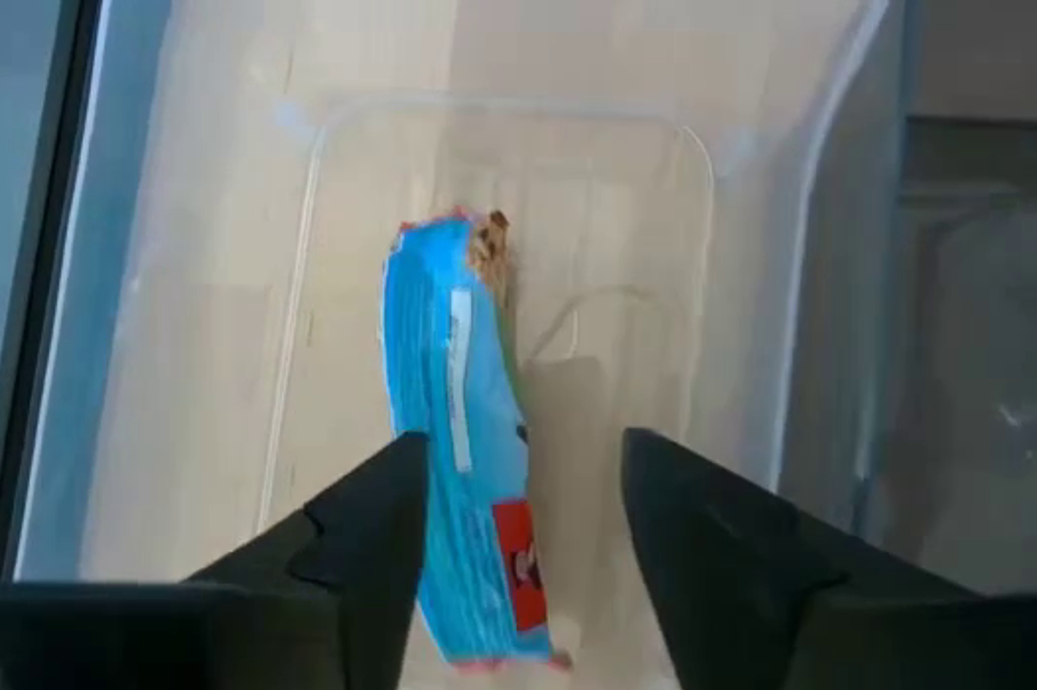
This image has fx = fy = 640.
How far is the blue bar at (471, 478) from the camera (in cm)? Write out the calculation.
Real size ≈ 11.0 cm
Endpoints: (434, 219), (498, 664)
Size in the image = √((498 - 434)² + (664 - 219)²) = 450 px
Distance from the camera = focal length × real size / size in the image = 640 × 11.0 / 450 = 15.6 cm
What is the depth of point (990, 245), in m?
0.16
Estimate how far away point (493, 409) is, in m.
0.16
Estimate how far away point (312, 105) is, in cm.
19.4
